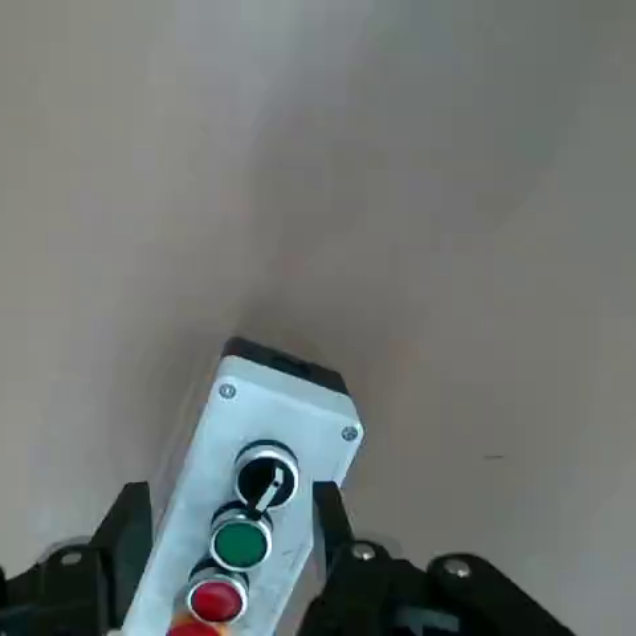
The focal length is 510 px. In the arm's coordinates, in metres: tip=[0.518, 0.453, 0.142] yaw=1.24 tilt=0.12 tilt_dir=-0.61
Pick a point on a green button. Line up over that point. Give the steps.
Green button: at (239, 542)
Where the gripper would land: (247, 419)
Error right in the image ≈ -0.003 m
Error up in the image ≈ -0.049 m
Image right, in the arm's axes = (cos(yaw), sin(yaw)) = (cos(1.24), sin(1.24)) = (0.325, 0.946)
Image up, in the arm's axes = (-sin(yaw), cos(yaw)) = (-0.946, 0.325)
Move = error right × image right + error up × image up = -0.003 × (0.325, 0.946) + (-0.049) × (-0.946, 0.325) = (0.045, -0.019) m
Target = tip + move = (0.518, 0.453) + (0.045, -0.019) = (0.563, 0.434) m
Distance to move = √(0.045² + (-0.019)²) = 0.049 m
Lined up before the move (within 0.02 m)? 0.049 ≥ 0.02, so no
